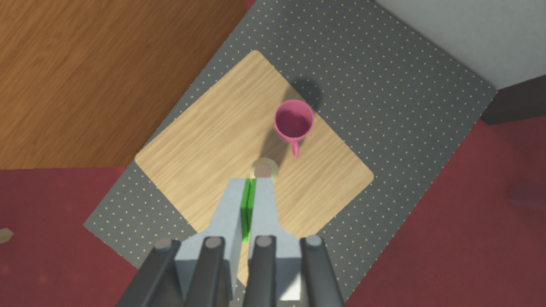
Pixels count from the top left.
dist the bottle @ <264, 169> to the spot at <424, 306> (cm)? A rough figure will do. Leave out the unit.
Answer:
153
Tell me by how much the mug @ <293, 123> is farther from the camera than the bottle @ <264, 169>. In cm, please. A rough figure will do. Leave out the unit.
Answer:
16
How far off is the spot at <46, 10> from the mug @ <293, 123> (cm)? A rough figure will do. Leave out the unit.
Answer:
53
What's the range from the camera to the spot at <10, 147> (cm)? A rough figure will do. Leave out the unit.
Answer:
52
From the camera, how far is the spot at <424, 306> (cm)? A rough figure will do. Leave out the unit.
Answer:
127
